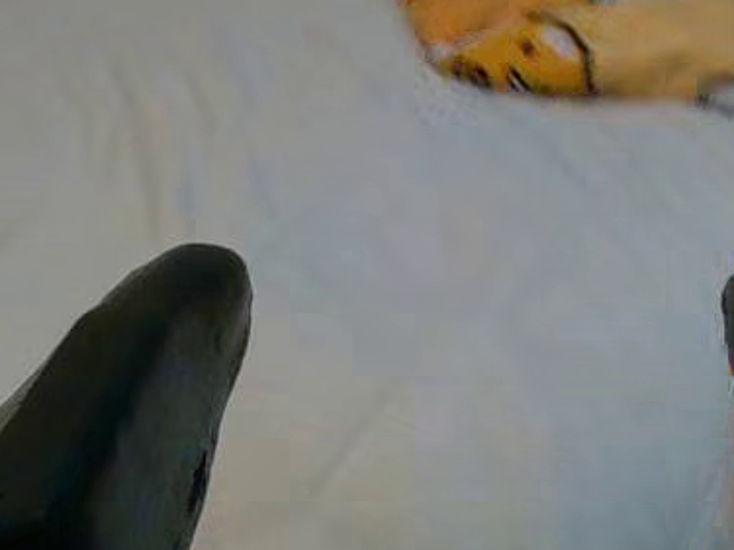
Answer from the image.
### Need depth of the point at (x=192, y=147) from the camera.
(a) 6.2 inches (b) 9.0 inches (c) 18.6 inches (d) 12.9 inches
(c)

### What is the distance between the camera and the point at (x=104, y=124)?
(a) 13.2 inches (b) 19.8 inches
(b)

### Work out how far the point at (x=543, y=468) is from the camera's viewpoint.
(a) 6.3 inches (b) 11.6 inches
(b)

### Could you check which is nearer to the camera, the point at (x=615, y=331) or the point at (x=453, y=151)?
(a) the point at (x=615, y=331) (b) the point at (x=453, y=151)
(a)

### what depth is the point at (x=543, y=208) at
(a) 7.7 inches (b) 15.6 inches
(b)

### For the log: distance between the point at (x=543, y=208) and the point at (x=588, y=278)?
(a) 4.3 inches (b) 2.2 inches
(b)

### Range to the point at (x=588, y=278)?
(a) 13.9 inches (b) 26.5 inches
(a)

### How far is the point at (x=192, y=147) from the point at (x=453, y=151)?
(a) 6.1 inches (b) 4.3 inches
(a)

